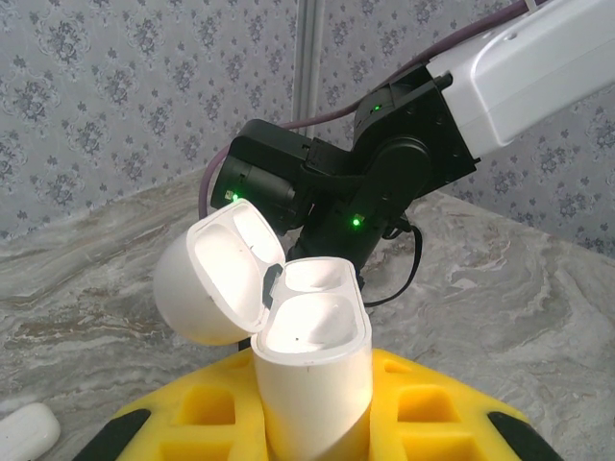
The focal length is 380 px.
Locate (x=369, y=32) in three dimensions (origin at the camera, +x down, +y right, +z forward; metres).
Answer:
(-0.398, 0.115, 0.749)

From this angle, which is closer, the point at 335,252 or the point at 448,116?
the point at 448,116

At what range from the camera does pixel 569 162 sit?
0.629 m

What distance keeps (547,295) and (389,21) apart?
21.99 inches

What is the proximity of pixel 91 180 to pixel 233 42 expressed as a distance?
0.351 metres

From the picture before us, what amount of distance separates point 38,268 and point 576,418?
616 millimetres

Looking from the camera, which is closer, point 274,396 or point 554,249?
point 274,396

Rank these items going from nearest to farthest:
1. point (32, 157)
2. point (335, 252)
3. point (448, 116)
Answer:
point (448, 116)
point (335, 252)
point (32, 157)

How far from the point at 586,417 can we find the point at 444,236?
29.5cm

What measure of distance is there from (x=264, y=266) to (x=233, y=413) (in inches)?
1.25

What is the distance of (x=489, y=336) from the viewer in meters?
0.432

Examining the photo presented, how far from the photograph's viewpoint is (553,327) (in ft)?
1.484

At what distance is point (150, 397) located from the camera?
67 mm

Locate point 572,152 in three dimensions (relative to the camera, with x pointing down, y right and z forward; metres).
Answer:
(-0.131, 0.432, 0.620)

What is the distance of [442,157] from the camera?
0.221 m

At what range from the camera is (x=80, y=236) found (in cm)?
51.9

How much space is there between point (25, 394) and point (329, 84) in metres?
0.768

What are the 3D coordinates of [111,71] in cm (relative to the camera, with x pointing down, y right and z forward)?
(-23.3, -29.2, 54.4)

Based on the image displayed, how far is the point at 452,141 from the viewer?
21.6 centimetres

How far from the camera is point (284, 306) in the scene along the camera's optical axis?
0.076m

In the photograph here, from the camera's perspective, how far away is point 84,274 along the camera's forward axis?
461 mm

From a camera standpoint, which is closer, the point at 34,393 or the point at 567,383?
the point at 34,393

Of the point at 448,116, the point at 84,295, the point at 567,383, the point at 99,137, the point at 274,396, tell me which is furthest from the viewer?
the point at 99,137
